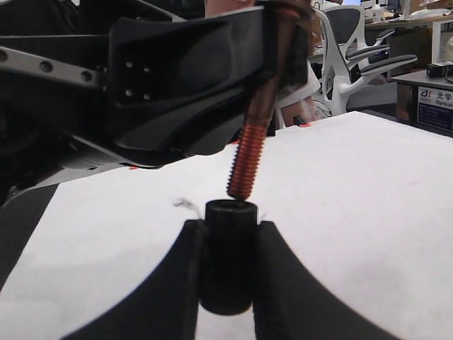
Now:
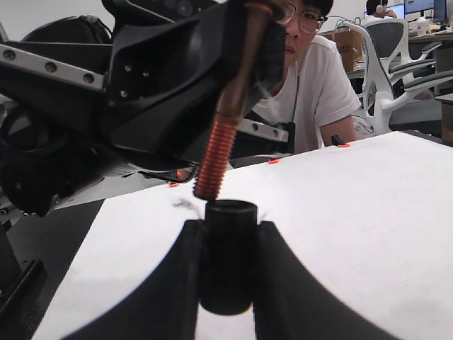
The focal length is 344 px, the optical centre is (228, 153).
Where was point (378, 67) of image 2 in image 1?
[336, 52]
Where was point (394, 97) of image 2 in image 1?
[351, 81]
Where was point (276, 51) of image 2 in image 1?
moved
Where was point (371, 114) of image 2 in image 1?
[330, 98]
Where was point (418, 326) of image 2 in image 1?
[379, 290]
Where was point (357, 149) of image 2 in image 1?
[318, 129]
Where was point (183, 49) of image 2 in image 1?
moved
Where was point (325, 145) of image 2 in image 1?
[287, 125]
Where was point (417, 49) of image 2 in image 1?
[373, 36]
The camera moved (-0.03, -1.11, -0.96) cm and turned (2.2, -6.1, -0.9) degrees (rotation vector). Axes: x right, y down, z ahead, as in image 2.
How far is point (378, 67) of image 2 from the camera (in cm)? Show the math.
Match in image 1: (336, 52)
Lens distortion: small
Corrected for the turn = (336, 52) rotated by (-2.2, 6.1, 0.9) degrees = (378, 64)
Shift in y = 64 - 67 = -3 px, too small to triangulate
Depth by eye ≈ 186.6 cm
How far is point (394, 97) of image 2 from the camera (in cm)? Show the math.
Match in image 1: (351, 81)
Lens distortion: small
Corrected for the turn = (351, 81) rotated by (-2.2, 6.1, 0.9) degrees = (394, 94)
Shift in y = 94 - 97 = -3 px, too small to triangulate
Depth by eye ≈ 185.9 cm
